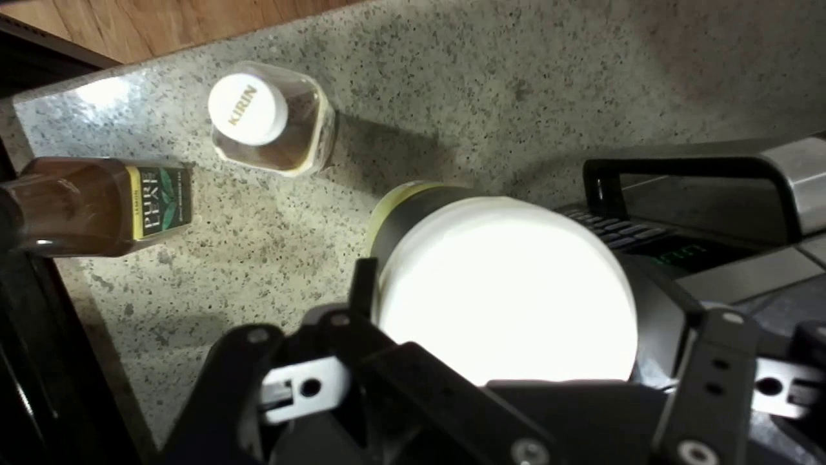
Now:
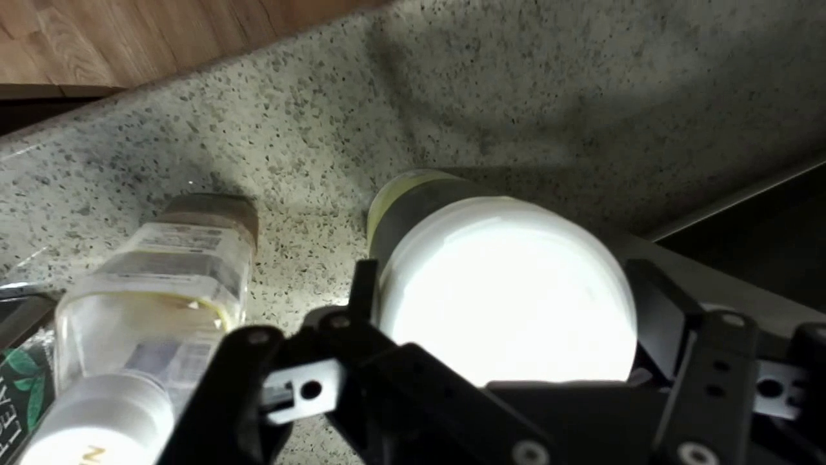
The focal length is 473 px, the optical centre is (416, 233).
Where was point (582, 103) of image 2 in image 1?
[604, 66]
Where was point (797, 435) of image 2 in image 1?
on the gripper
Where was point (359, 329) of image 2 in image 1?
on the gripper
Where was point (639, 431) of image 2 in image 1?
on the gripper
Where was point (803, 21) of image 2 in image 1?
[808, 17]
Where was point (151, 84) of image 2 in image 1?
[279, 22]
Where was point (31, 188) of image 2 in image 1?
[189, 84]
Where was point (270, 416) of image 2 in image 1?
on the gripper
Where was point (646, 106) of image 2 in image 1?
[662, 76]
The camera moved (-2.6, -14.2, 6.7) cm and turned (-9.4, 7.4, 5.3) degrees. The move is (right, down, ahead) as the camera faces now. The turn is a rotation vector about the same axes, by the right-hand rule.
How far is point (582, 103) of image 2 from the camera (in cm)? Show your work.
Same point in image 1: (604, 66)
Lens distortion: small
Without the rotation = (604, 66) rotated by (9.4, -7.4, -5.3) degrees = (528, -33)
Disparity in y = -33 - 103 = -136 px
Pixels from centre = -33 - 233 = -266 px
Depth = (focal length · move down - pixels from centre · move ahead) / disparity = (473 · (-14.2) - (-266) · 6.7) / (-136) = (-6716.6 - (-1782.2)) / (-136) = -4934.4 / (-136) = 36.3 cm
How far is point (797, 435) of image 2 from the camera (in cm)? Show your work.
Same point in image 1: it moves with the camera, so can't triangulate
Depth ≈ 11.2 cm
